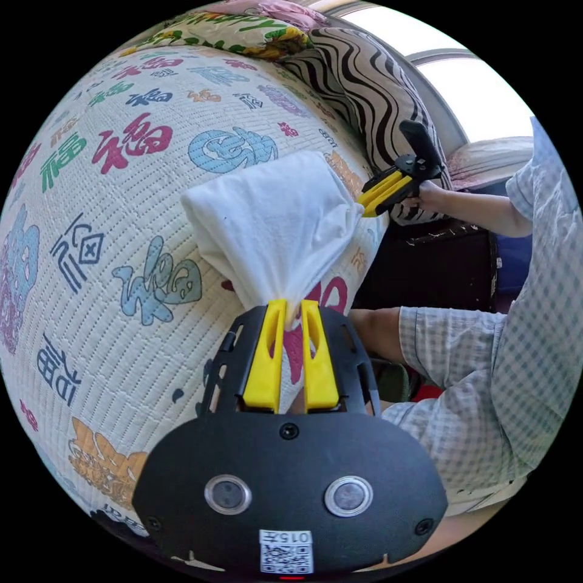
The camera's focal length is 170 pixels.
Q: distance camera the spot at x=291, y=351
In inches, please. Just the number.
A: 8
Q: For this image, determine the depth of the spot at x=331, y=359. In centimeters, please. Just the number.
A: 8
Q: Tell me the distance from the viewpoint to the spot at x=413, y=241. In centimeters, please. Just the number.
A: 51
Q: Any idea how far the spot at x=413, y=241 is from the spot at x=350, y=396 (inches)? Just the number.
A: 26
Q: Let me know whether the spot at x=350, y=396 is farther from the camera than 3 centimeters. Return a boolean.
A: true
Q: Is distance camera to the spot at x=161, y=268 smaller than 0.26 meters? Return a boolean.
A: true
